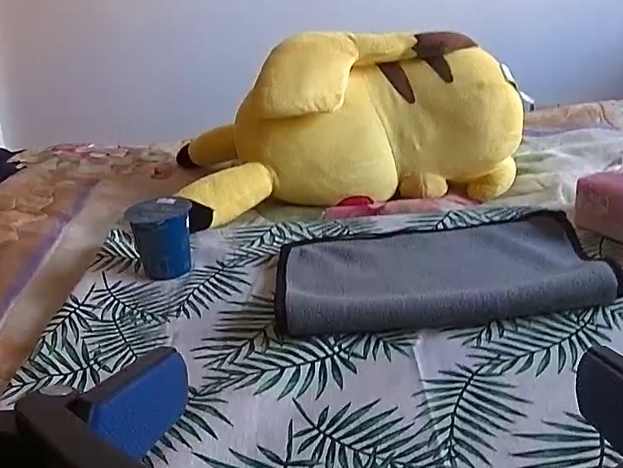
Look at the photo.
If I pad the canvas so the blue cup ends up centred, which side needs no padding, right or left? right
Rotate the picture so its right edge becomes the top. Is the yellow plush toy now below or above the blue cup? above
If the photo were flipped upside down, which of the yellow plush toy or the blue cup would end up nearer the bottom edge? the yellow plush toy
